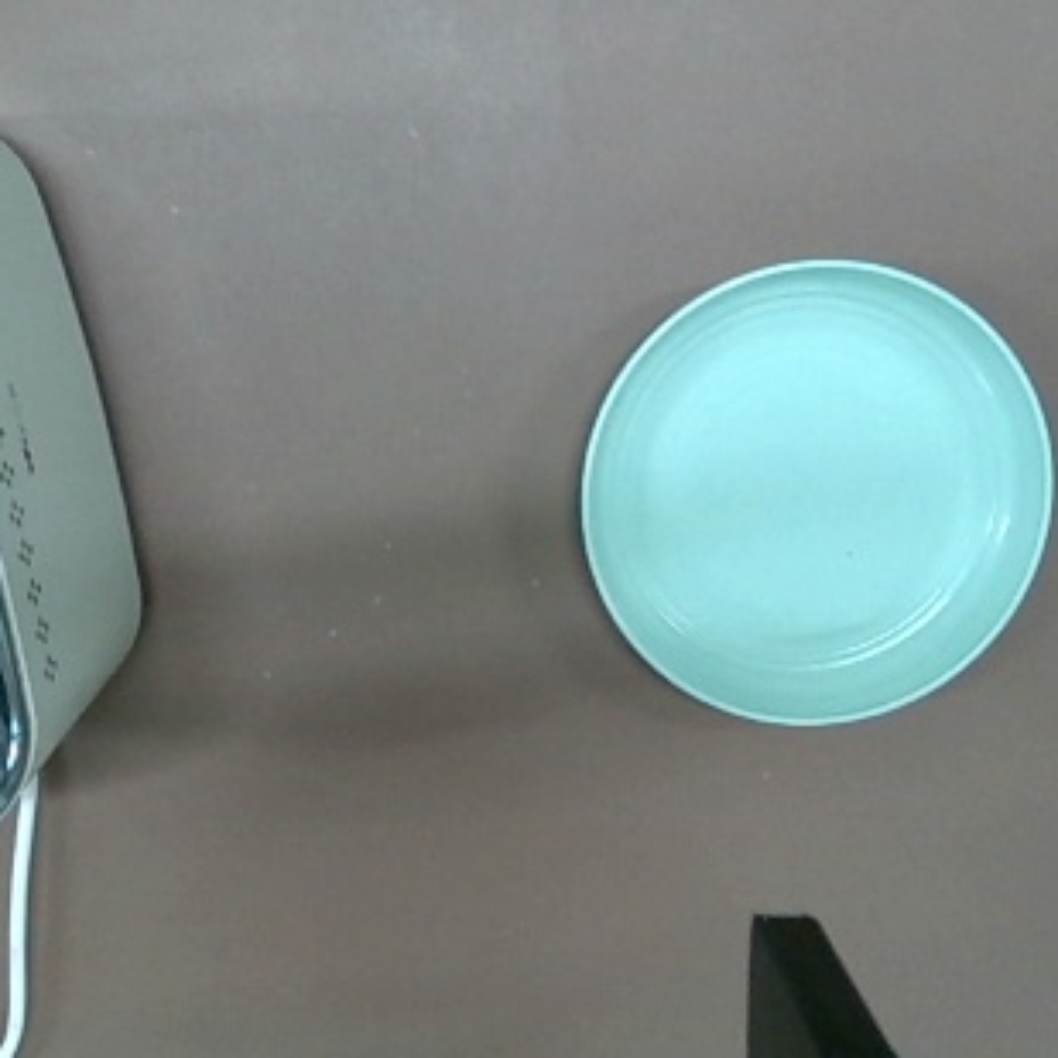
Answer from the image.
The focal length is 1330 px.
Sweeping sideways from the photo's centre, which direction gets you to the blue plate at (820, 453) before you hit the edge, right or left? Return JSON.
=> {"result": "right"}
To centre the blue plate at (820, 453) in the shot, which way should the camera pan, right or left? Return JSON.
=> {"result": "right"}
